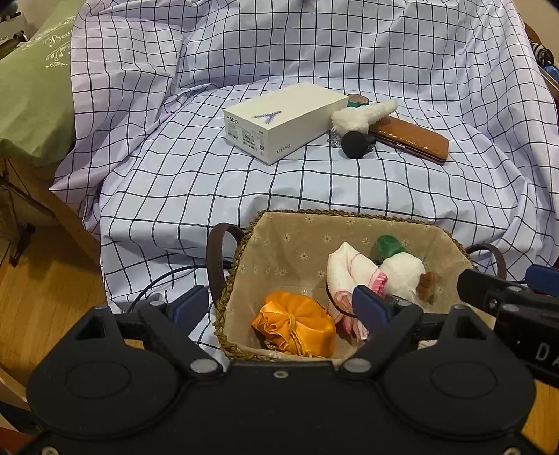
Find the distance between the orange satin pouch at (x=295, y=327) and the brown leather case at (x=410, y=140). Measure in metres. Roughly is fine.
0.32 m

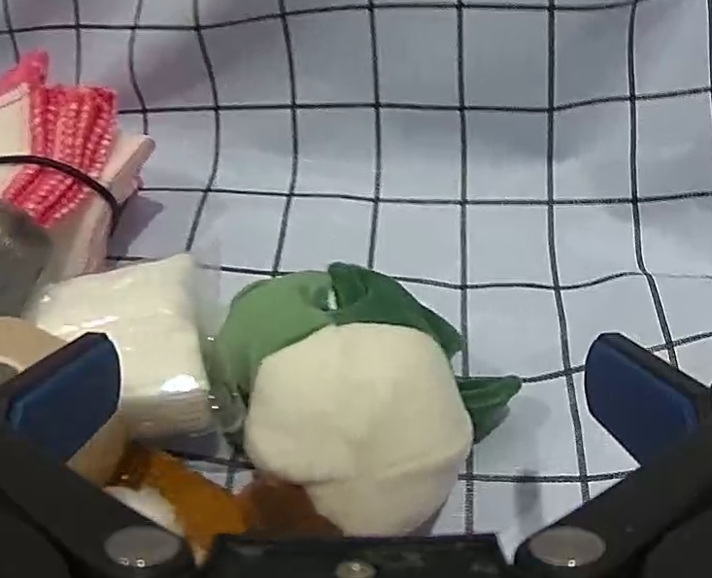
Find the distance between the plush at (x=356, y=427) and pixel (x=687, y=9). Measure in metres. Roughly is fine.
0.21 m

